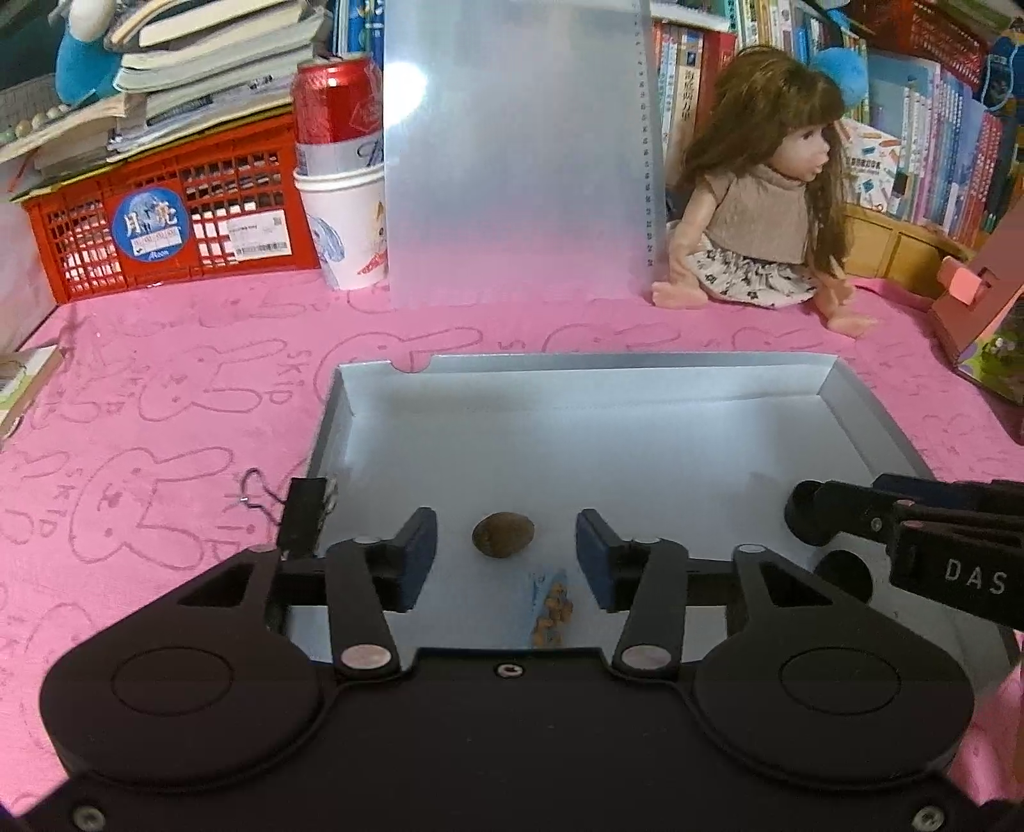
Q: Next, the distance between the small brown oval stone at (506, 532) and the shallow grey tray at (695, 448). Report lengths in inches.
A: 4.5 inches
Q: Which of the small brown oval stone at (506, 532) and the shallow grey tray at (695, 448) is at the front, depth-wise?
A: The small brown oval stone
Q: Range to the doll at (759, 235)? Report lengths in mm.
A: 354 millimetres
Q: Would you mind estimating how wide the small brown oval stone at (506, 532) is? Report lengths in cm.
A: 2.4 centimetres
